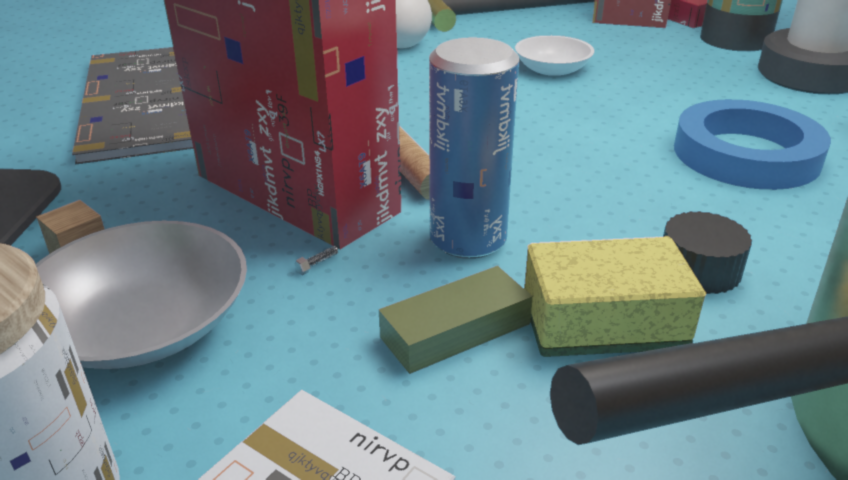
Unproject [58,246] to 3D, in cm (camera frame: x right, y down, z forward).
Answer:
(-23.4, 0.4, 47.7)

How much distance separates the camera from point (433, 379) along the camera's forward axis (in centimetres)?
40.2

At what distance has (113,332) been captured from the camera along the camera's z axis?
1.408 ft

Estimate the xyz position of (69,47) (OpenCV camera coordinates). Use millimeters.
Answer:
(-397, -216, 835)

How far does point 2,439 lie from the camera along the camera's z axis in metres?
0.27

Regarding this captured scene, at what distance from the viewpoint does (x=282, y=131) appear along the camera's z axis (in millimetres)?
486

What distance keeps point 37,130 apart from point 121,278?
0.901 feet

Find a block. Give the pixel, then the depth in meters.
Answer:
(454, 318), 0.411 meters

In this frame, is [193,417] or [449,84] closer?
[193,417]

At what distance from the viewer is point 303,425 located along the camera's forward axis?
1.115ft

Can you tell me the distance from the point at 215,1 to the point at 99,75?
1.079 ft

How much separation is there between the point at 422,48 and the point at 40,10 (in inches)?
20.00

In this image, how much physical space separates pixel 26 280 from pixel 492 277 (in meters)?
0.25

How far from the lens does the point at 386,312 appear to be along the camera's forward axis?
0.42 meters

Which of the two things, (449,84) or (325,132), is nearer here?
(449,84)

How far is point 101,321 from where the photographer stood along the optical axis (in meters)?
0.44

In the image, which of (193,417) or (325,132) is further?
(325,132)

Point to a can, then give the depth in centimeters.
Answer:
[471,144], 44.2 centimeters

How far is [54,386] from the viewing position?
28.1cm
